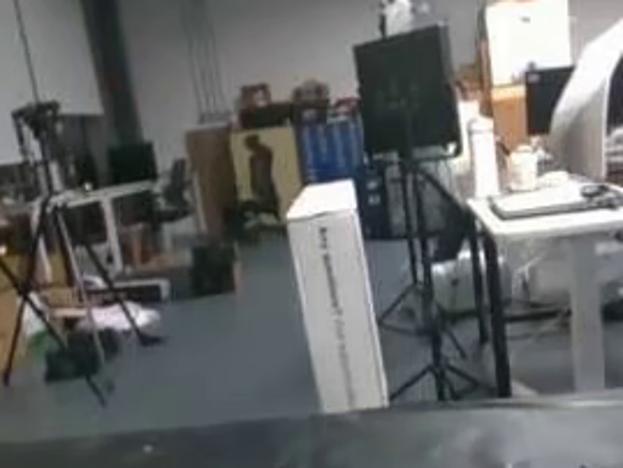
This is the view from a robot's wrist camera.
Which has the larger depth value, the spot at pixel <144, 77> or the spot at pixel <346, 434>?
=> spot at pixel <144, 77>
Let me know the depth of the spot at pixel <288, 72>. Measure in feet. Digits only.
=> 24.0
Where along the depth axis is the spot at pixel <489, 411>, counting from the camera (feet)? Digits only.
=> 1.8
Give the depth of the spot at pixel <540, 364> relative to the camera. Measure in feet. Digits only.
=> 9.6
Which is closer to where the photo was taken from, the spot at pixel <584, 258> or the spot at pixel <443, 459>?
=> spot at pixel <443, 459>
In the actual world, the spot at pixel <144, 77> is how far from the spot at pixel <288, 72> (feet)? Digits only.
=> 4.3
